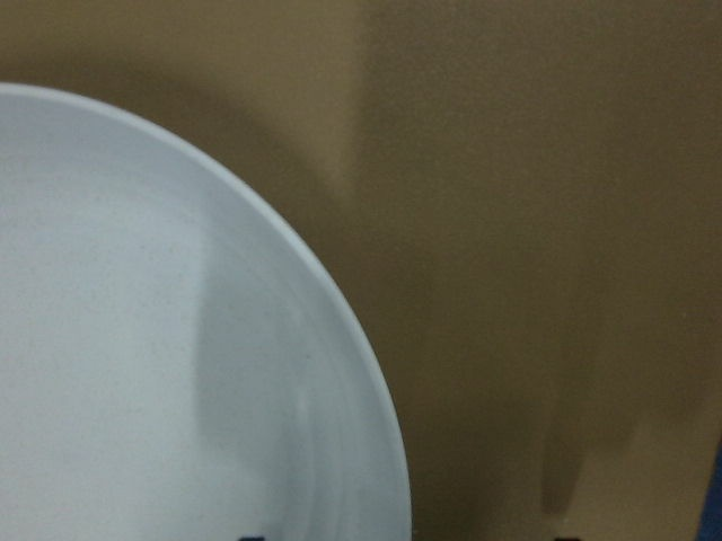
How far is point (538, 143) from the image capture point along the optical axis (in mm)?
149

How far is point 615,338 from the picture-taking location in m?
0.154

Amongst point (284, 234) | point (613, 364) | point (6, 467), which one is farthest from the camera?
point (6, 467)

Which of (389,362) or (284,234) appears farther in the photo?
(389,362)

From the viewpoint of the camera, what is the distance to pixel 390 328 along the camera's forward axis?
16.1 cm

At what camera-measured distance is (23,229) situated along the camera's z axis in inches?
6.47

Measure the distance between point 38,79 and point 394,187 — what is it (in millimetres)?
117

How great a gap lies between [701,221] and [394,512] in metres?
0.118

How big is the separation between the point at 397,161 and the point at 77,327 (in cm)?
11.5

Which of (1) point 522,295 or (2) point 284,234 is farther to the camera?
(1) point 522,295

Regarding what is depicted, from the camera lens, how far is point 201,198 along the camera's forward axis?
144 millimetres

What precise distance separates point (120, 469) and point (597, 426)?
0.501 ft

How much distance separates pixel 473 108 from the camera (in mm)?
150

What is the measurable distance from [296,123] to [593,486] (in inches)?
5.64

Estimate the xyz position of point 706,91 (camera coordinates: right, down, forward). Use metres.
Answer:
(0.095, -0.049, 0.143)

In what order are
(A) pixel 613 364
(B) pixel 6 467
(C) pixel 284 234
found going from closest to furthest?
(C) pixel 284 234, (A) pixel 613 364, (B) pixel 6 467

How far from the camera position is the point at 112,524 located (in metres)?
0.175

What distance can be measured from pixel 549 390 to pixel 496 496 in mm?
38

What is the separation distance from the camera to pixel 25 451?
175 millimetres

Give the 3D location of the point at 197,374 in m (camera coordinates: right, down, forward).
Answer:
(-0.052, 0.034, 0.165)

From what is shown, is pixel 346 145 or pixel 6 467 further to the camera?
pixel 6 467

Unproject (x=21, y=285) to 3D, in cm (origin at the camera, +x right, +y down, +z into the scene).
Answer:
(-11.0, 0.5, 16.8)

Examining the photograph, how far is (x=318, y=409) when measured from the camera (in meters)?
0.155
